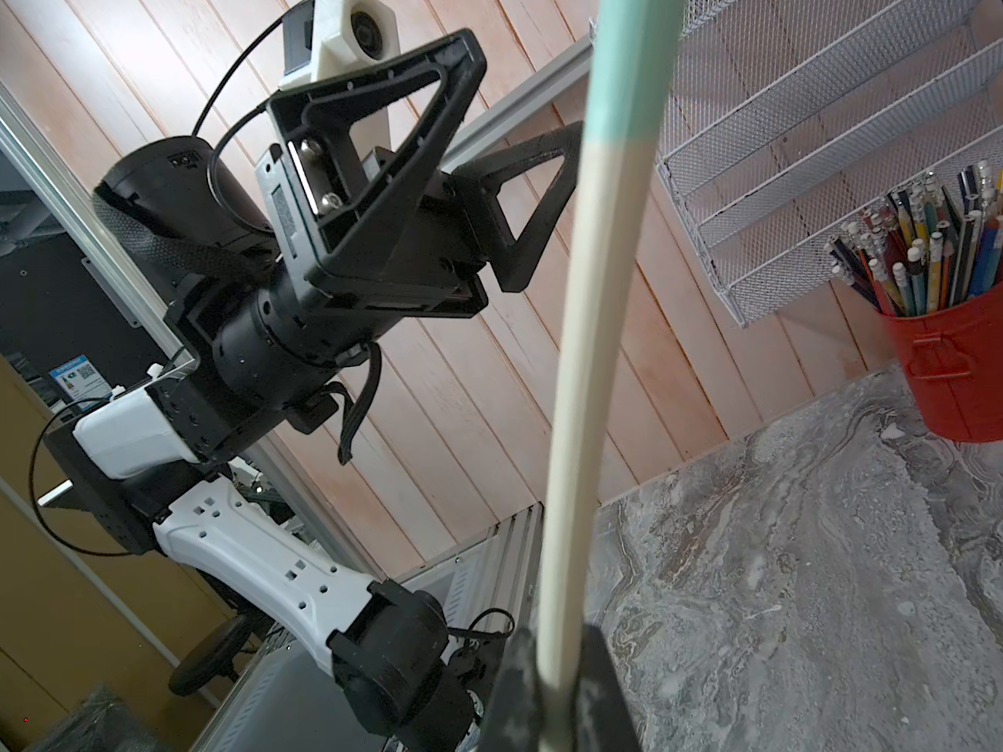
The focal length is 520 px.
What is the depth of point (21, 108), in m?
0.614
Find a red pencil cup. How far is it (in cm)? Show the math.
Pixel: (968, 351)
Edges: (953, 307), (1001, 439)
Size in the image = √((1001 − 953)² + (439 − 307)²) = 140 px
Physical size ≈ 11.1 cm
Distance from the camera = focal length × physical size ÷ size in the image = 520 × 11.1 ÷ 140 = 41.2 cm
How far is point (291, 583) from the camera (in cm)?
40.8
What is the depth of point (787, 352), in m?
0.633
